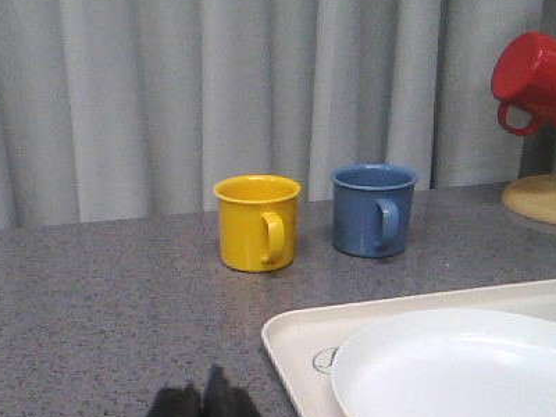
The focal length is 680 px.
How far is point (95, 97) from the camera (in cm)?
68.5
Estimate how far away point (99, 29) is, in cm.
66.1
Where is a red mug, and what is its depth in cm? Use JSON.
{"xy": [548, 77], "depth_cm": 61.5}
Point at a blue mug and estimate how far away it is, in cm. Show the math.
Position in the image: (373, 193)
Opposite edges: (334, 210), (409, 210)
Size in pixels = 409 - 334 = 75 px
Real size ≈ 6.5 cm
Depth = focal length · real size / size in pixels = 680 · 6.5 / 75 = 58.9 cm
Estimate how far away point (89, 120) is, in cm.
69.3
